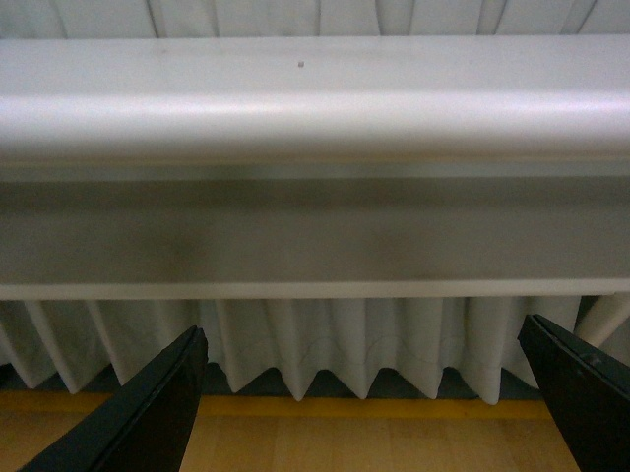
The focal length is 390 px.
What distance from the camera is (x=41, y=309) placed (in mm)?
749

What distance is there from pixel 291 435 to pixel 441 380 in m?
0.33

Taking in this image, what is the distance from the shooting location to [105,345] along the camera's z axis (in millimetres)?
784

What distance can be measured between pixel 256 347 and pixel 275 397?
10.9 cm

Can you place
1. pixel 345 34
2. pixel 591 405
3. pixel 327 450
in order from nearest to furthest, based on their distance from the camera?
pixel 591 405 < pixel 345 34 < pixel 327 450

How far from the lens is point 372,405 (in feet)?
2.62

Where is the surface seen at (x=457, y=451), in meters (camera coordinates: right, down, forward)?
(0.272, 0.405, 0.745)

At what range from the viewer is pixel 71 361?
791 millimetres

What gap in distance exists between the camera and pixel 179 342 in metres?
0.09

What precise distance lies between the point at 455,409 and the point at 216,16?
2.635 feet

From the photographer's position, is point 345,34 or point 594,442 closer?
point 594,442

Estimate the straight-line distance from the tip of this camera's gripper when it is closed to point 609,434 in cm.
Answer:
5.6

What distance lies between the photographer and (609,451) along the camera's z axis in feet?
0.24

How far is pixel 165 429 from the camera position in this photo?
7.8 centimetres

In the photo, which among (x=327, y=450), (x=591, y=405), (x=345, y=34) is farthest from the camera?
(x=327, y=450)

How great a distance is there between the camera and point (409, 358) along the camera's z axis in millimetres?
818

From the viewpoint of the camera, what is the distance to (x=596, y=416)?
7.6cm

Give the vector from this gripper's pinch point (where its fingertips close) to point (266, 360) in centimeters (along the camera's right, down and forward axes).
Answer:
(-11.2, 23.1, 72.9)

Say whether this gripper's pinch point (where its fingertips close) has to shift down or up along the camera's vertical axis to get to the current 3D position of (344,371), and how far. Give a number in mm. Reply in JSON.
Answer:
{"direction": "down", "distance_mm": 249}

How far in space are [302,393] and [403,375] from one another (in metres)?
0.22

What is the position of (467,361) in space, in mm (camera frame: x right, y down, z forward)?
(315, 251, 809)

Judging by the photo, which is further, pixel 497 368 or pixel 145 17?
pixel 497 368

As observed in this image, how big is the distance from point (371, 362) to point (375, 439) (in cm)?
14.6

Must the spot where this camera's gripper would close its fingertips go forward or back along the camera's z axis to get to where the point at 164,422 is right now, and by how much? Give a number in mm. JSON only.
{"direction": "back", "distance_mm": 23}

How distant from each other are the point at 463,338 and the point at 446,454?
227mm

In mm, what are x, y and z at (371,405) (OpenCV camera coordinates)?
(115, 338, 799)
